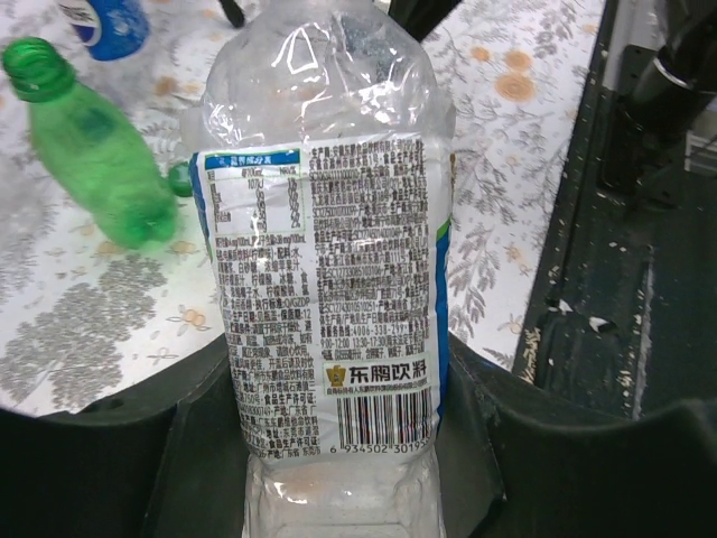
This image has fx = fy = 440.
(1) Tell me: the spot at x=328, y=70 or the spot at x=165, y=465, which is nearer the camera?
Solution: the spot at x=165, y=465
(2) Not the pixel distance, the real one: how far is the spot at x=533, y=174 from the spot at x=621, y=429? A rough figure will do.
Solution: approx. 0.39 metres
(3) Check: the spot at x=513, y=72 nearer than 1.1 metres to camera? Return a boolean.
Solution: true
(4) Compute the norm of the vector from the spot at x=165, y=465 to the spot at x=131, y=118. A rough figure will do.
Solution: approx. 0.42 metres
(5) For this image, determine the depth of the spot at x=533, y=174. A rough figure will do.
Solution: approx. 0.39 metres
